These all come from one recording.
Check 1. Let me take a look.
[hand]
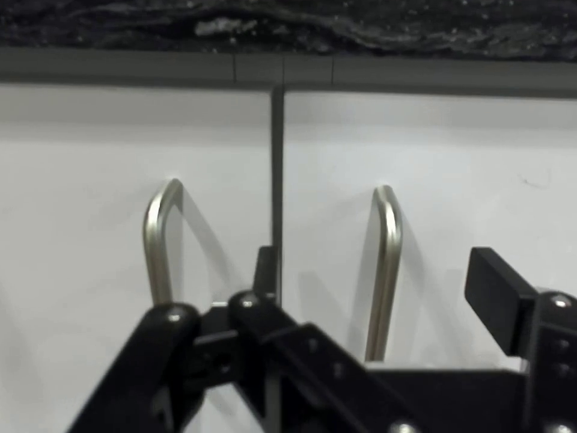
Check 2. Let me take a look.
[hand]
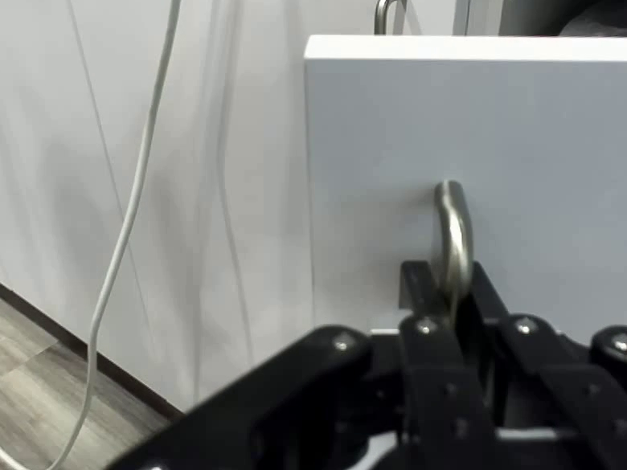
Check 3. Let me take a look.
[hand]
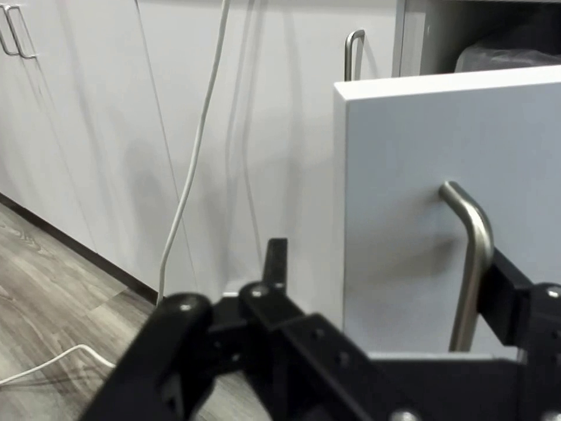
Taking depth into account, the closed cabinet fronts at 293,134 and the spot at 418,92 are 461 mm apart.
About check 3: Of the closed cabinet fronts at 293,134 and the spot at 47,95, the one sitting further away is the spot at 47,95.
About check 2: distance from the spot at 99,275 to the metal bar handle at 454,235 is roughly 891 mm
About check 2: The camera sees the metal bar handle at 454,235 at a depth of 145 mm.
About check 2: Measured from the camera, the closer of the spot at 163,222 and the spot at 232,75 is the spot at 232,75.
